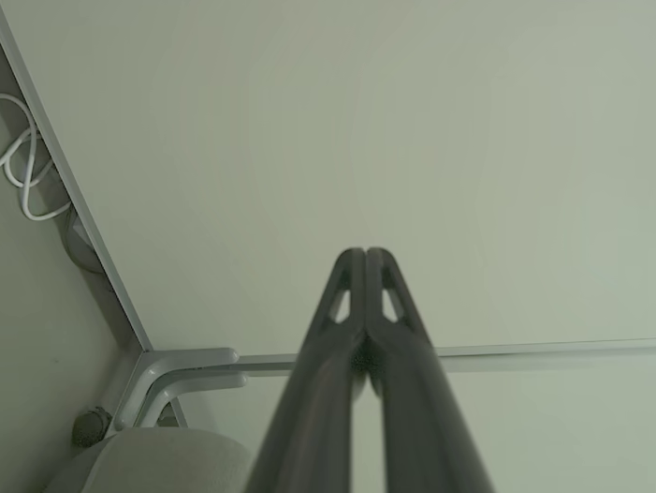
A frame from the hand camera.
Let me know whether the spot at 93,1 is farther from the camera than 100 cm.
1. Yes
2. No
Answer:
2
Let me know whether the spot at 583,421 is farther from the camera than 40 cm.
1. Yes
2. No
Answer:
1
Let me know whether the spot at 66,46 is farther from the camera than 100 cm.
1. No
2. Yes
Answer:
1
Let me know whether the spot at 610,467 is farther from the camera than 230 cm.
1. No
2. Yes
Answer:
1
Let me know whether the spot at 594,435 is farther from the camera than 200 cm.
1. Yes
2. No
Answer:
2
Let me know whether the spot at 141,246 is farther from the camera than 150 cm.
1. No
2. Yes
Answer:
1
